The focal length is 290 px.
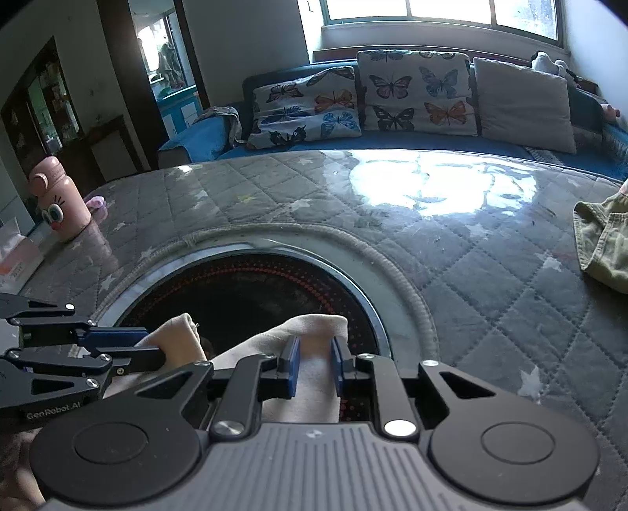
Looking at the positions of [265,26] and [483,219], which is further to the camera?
[265,26]

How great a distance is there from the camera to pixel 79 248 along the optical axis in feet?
1.14

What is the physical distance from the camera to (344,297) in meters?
0.21

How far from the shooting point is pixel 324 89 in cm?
135.9

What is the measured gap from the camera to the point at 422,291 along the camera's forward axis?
0.646ft

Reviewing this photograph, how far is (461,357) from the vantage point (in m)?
0.16

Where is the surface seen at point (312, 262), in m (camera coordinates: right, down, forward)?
(-0.002, -0.008, 0.239)

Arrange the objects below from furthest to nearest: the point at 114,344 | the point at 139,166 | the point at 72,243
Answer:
the point at 139,166 → the point at 72,243 → the point at 114,344

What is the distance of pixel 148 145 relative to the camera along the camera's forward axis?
2181 millimetres

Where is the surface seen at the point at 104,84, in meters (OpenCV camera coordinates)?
(-1.868, -1.679, 1.682)

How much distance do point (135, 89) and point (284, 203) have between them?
2.63 metres

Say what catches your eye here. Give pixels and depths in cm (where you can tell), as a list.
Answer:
- pink bottle (59, 197)
- garment (314, 334): 15.6 cm

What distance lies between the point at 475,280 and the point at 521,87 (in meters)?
1.62

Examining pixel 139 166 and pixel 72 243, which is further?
pixel 139 166

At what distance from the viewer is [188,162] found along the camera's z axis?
47.64 inches

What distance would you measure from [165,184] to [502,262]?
0.49 metres

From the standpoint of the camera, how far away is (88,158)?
7.197 feet

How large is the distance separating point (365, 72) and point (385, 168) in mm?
1335
